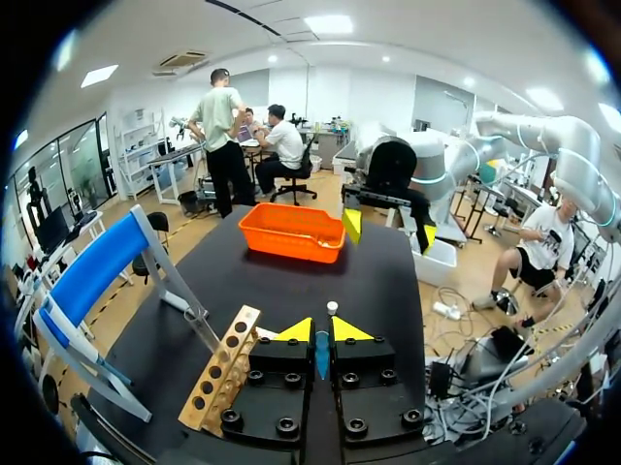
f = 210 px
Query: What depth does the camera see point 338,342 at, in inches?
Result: 3.1 inches
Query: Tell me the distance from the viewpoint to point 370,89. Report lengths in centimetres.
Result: 379.9 centimetres
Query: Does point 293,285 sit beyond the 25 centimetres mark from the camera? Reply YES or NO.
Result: YES
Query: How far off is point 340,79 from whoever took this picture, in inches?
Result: 149.2 inches
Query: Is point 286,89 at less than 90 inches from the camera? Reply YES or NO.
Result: NO
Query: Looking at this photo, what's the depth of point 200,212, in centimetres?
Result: 236.3 centimetres
